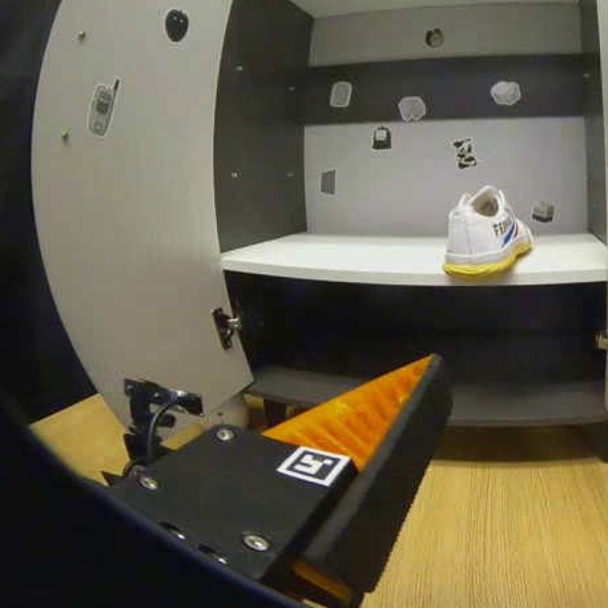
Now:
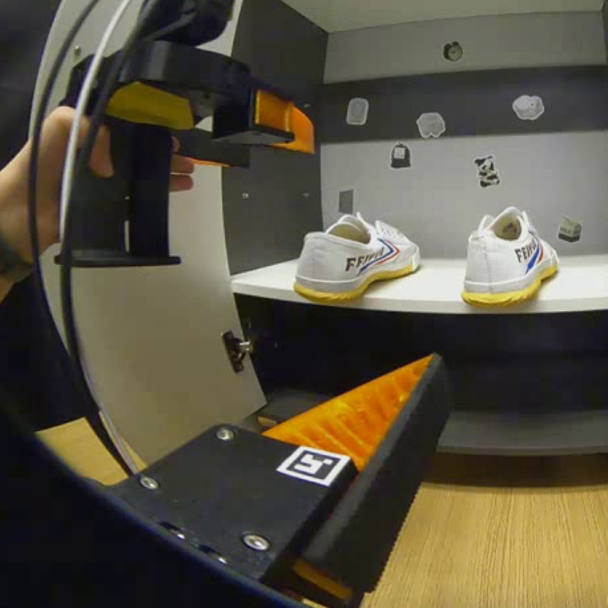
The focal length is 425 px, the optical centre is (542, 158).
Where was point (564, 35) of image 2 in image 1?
[542, 25]
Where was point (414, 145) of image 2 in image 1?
[395, 128]
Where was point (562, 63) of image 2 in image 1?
[539, 51]
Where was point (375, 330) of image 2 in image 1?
[359, 305]
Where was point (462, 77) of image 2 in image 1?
[443, 63]
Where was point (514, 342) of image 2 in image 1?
[491, 316]
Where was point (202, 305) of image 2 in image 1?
[193, 282]
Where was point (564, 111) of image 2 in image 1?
[540, 97]
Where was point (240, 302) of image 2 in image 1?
[229, 279]
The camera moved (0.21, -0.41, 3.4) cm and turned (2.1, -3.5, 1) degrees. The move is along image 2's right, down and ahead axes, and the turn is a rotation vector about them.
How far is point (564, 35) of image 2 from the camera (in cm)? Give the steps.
Match in image 1: (542, 25)
Lens distortion: too large to triangulate
Depth by eye: about 69.6 cm
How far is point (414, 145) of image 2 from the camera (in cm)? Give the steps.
Match in image 1: (395, 128)
Lens distortion: too large to triangulate
Depth by eye: about 68.5 cm
